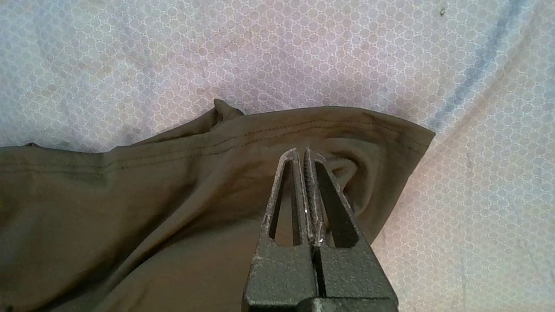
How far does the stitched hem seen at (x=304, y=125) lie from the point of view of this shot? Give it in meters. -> Roughly 0.221 m from the viewpoint.
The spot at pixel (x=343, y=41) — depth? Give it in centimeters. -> Looks like 22.5 cm.
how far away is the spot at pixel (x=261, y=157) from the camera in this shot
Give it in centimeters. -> That's 22.3 cm.
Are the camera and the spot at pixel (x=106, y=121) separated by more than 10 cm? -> Yep
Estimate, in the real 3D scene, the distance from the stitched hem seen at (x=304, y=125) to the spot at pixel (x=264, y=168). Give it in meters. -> My estimate is 0.047 m.
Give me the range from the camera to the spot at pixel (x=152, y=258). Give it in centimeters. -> Around 24.2 cm.
